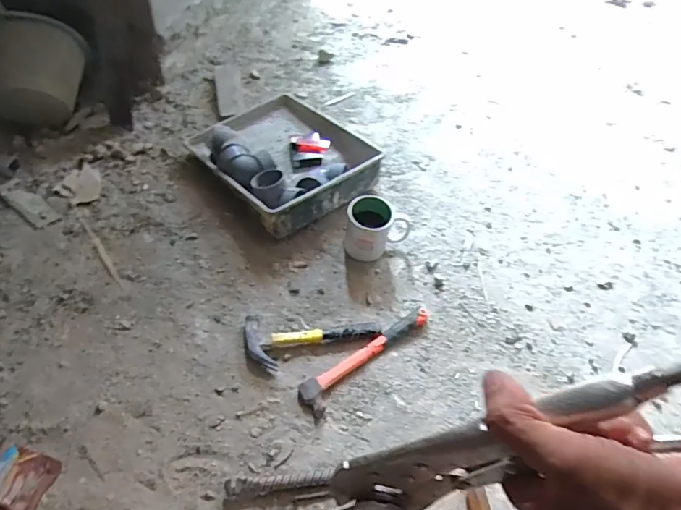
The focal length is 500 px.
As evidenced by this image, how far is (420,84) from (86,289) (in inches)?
36.07

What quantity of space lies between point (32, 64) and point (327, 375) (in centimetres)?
91.3

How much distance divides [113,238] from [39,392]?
1.016ft

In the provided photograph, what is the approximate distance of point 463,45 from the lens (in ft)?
4.85

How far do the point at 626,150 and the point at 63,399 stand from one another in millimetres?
1256

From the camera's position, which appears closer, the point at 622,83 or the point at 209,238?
the point at 209,238

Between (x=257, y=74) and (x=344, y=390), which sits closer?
(x=344, y=390)

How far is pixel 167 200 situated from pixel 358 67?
666 mm

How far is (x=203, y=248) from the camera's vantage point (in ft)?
3.08

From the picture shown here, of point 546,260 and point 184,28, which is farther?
point 184,28

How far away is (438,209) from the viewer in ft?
3.41

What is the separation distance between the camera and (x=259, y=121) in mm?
1143

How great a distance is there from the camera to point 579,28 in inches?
62.97

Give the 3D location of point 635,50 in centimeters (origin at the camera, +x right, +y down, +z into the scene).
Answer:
(87.9, -61.0, 152.5)

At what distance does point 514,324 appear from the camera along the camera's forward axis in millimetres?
886

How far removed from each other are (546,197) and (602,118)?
0.36 meters

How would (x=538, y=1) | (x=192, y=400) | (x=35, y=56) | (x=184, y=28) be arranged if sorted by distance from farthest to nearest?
(x=538, y=1) > (x=184, y=28) > (x=35, y=56) > (x=192, y=400)

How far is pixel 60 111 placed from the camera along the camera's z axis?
109.6cm

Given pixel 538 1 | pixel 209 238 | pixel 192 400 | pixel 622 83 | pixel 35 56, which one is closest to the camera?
pixel 192 400

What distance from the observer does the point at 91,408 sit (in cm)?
74.1

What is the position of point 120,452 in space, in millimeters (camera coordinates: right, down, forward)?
(-313, 281, 705)

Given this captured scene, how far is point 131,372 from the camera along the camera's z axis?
0.79 meters

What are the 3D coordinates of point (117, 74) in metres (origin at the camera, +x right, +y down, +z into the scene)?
(-0.503, -0.406, 1.125)
